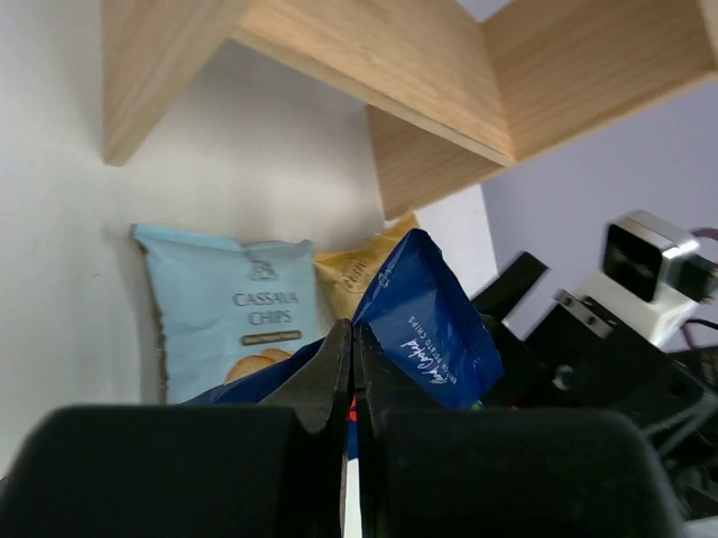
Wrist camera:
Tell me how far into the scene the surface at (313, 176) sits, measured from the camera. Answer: 58.2 centimeters
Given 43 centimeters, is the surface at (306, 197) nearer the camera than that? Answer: No
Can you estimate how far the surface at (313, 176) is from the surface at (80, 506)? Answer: 57.3 centimeters
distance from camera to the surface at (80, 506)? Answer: 2.9 centimeters
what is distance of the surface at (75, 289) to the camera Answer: 35.4 centimeters
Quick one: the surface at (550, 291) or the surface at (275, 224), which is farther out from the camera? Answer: The surface at (550, 291)
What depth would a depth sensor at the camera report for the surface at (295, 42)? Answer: 29.6 centimeters
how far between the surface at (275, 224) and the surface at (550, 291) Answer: 61.8 centimeters
